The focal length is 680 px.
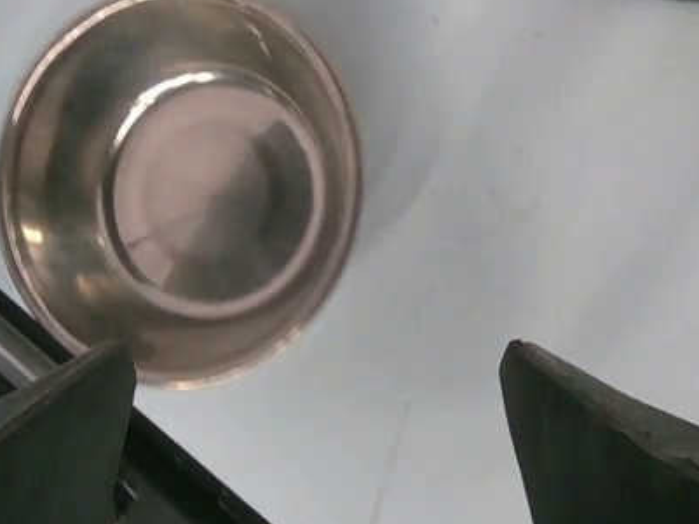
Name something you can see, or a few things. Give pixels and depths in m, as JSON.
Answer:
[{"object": "bowl", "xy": [183, 183], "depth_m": 0.271}]

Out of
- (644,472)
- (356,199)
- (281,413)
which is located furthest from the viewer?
(281,413)

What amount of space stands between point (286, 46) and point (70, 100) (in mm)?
84

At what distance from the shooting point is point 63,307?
0.809ft

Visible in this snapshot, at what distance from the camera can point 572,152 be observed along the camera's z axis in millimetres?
243

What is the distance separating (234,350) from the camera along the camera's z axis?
0.24m

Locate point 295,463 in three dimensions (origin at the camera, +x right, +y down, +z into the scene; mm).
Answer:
(-22, 78, 264)

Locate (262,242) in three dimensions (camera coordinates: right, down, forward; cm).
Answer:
(-3.4, -0.8, 26.4)

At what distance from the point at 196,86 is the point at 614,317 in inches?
6.94

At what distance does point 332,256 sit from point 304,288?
1.9 centimetres

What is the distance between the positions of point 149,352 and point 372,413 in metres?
0.09

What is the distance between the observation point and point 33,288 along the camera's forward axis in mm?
244

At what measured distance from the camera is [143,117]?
0.27m

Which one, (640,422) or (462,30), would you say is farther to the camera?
(462,30)

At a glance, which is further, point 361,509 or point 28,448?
point 361,509

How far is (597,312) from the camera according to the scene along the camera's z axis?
24.1cm

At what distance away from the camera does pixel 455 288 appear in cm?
25.2

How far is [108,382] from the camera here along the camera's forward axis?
0.441 ft
